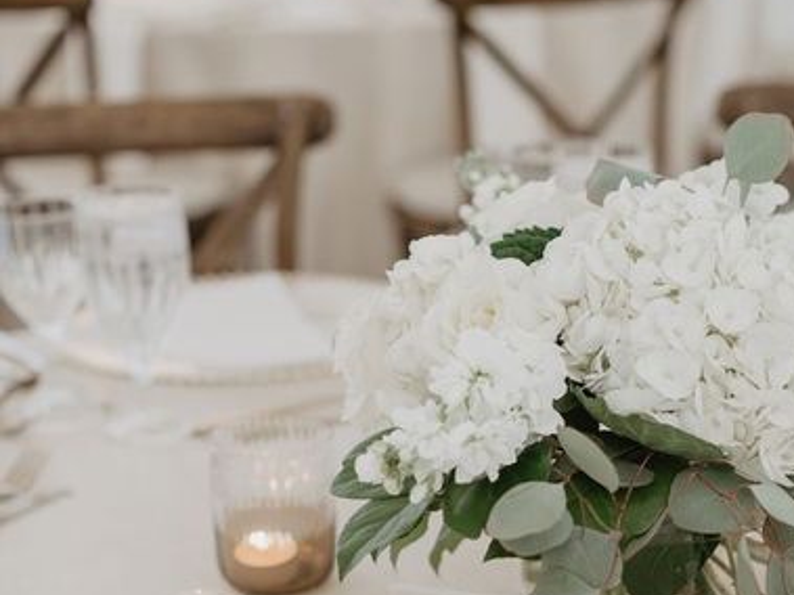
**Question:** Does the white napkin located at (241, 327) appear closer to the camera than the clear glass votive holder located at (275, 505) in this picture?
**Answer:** no

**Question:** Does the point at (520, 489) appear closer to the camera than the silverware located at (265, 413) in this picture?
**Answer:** yes

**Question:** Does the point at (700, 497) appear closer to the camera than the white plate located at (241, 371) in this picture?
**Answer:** yes

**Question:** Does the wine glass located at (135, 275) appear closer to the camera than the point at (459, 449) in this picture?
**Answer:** no

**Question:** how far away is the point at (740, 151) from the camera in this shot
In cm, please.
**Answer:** around 157.5 centimeters

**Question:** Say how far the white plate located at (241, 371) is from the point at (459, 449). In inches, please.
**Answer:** around 28.4 inches

